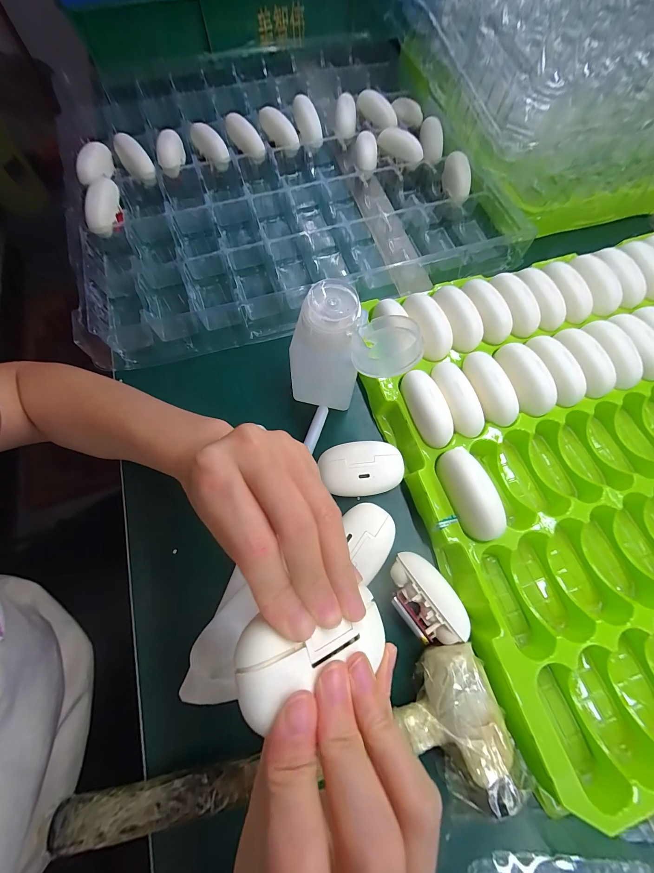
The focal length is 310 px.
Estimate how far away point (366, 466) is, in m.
0.241
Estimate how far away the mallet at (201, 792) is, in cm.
18.7
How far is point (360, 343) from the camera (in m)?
0.208
